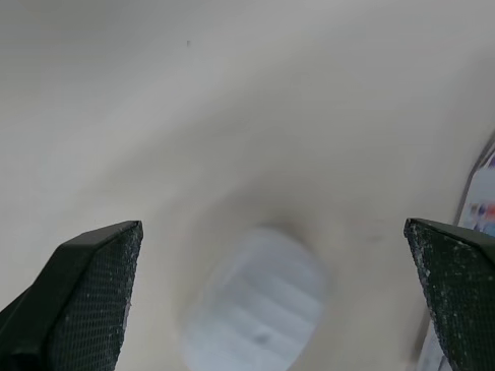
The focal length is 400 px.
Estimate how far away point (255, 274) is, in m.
0.146
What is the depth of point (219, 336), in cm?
14.2
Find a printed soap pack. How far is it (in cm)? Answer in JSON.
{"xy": [488, 199], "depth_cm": 16.2}
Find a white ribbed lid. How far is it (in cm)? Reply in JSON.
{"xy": [256, 310], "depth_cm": 14.5}
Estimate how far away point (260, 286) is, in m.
0.146
